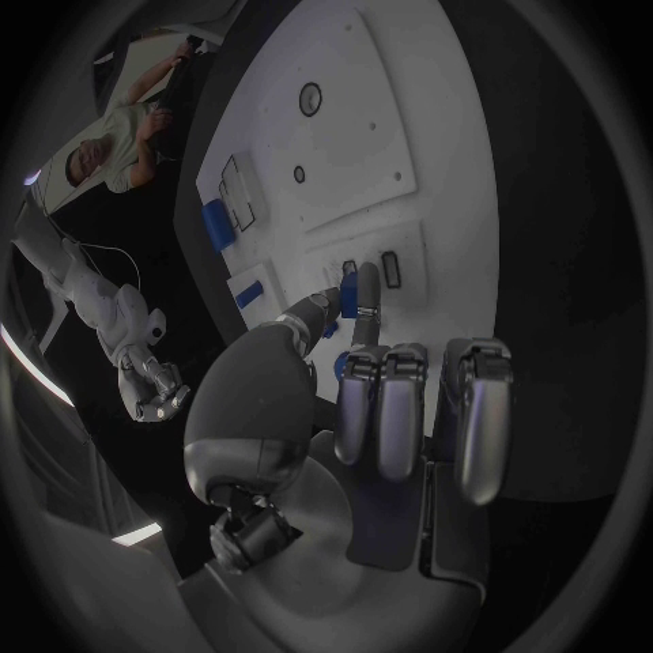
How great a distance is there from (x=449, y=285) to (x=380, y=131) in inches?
3.79

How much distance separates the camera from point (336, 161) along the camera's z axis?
114 mm

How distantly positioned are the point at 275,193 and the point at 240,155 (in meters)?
0.058

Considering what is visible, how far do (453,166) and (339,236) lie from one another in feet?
0.330

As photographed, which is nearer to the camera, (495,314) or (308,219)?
(495,314)

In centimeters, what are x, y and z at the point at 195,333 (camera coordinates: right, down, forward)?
(-100.7, 3.7, 117.3)

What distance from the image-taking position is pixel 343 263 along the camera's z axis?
156mm

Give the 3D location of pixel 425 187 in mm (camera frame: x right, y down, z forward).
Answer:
(61, -73, 97)

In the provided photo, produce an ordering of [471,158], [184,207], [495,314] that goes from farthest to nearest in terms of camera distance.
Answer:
[184,207], [495,314], [471,158]

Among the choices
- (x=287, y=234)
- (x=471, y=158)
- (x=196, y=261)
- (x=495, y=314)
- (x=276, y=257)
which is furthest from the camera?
(x=196, y=261)

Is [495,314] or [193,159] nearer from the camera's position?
[495,314]

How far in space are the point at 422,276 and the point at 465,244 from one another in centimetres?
3.6

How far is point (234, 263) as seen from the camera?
0.954 feet

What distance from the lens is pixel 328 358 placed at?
0.258 m

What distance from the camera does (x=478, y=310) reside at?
110 mm

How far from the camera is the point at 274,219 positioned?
19.0cm

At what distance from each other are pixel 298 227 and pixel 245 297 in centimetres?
11.0

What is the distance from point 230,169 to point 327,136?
0.414 feet

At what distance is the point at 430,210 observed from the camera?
102 mm

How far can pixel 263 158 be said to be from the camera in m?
0.156

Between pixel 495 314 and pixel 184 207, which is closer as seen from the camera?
pixel 495 314

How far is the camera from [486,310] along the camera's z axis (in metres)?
0.106

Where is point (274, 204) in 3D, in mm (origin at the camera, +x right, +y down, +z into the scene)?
(-60, -107, 179)
